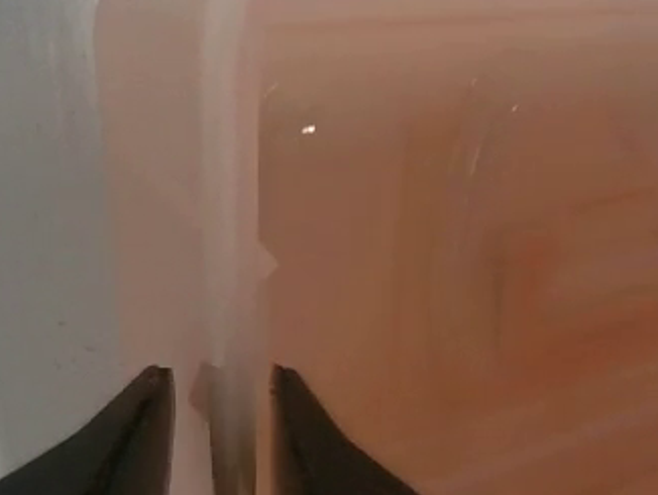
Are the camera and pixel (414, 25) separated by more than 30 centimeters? No
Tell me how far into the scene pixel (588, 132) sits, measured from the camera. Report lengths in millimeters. Roughly 278 millimeters.
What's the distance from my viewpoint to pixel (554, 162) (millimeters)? Maybe 274 millimeters.
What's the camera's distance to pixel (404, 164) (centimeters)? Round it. 24 centimeters or so.
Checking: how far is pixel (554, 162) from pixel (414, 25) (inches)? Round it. Roughly 3 inches in a straight line.
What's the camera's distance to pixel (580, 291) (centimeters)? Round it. Close to 31 centimeters.
